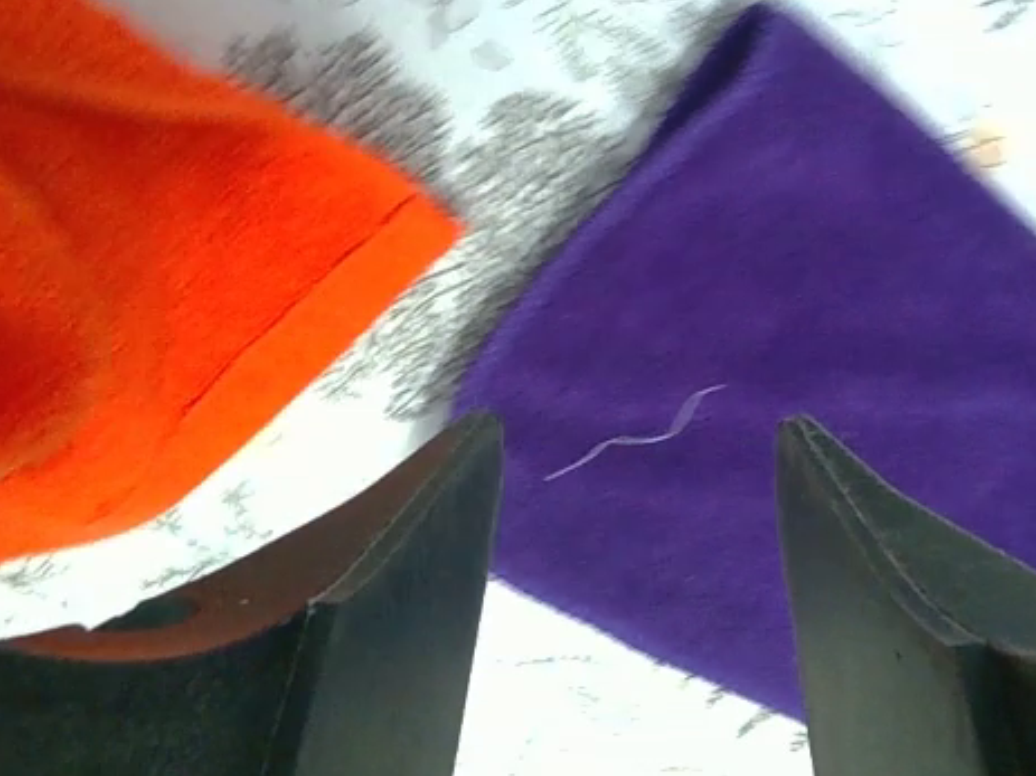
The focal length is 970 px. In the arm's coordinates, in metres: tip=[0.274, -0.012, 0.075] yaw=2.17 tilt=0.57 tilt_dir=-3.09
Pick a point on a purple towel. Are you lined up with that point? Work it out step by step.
Purple towel: pixel (804, 273)
Spot straight below the gripper: (542, 283)
Error right in the image ≈ 0.060 m
Error up in the image ≈ -0.003 m
Image right, in the arm's axes = (cos(yaw), sin(yaw)) = (cos(2.17), sin(2.17)) = (-0.564, 0.826)
Image up, in the arm's axes = (-sin(yaw), cos(yaw)) = (-0.826, -0.564)
Move = error right * image right + error up * image up = 0.060 * (-0.564, 0.826) + (-0.003) * (-0.826, -0.564) = (-0.031, 0.051) m
New position = tip + move = (0.274, -0.012) + (-0.031, 0.051) = (0.243, 0.039) m
Distance to move = sqrt((-0.031)^2 + 0.051^2) = 0.060 m
Lined up (within 0.02 m)? 0.060 >= 0.02, so no
